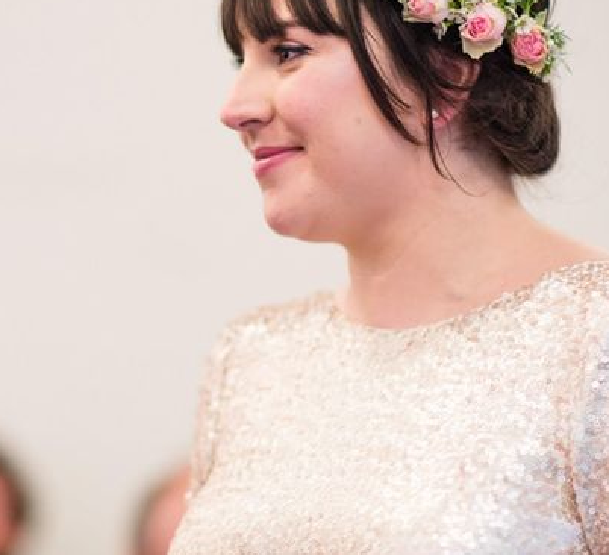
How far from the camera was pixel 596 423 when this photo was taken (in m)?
2.17

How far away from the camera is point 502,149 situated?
98.8 inches

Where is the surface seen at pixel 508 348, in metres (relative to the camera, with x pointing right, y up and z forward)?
(0.28, -0.10, 2.35)

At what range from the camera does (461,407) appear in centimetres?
235

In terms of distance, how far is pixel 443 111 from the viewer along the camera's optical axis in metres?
2.46

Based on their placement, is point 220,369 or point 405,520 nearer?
point 405,520

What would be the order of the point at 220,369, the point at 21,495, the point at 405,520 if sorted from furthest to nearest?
1. the point at 21,495
2. the point at 220,369
3. the point at 405,520

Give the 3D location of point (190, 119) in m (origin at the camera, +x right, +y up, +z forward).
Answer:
(-0.30, 0.42, 4.53)

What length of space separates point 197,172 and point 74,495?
890 mm

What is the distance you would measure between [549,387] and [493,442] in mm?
103

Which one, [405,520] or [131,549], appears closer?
[405,520]

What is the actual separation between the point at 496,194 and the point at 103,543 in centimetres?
218

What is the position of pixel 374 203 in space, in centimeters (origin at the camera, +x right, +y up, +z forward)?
(10, 11, 247)

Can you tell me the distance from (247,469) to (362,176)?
1.53 feet

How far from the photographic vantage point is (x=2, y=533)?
4.36 metres

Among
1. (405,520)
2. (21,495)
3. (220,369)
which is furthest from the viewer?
(21,495)

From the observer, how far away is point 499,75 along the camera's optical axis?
2518 millimetres

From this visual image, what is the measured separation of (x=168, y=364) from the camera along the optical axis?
14.7 ft

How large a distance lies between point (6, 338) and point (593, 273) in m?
2.37

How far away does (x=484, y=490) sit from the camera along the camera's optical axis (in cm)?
223

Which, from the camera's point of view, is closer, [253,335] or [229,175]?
[253,335]

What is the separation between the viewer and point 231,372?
2741mm

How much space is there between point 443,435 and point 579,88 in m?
2.46
